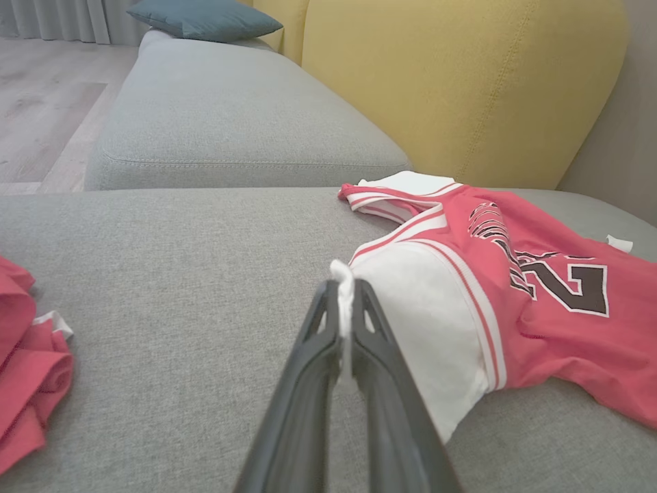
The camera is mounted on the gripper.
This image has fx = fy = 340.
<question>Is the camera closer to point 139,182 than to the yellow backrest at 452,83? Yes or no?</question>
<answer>yes</answer>
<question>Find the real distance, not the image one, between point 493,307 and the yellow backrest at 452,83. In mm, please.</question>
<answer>about 572 millimetres</answer>
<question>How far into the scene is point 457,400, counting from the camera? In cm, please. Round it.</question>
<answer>about 14 centimetres</answer>
